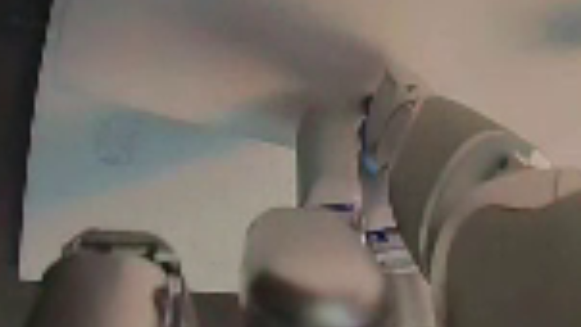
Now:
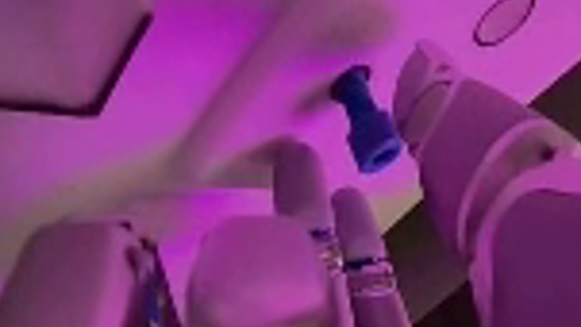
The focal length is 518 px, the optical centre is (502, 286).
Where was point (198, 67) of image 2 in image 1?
out of view
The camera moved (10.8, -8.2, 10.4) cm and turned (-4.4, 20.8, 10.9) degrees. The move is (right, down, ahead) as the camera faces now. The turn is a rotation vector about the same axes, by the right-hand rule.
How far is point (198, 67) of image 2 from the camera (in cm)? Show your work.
In image 1: out of view, so can't triangulate
Depth ≈ 9.4 cm
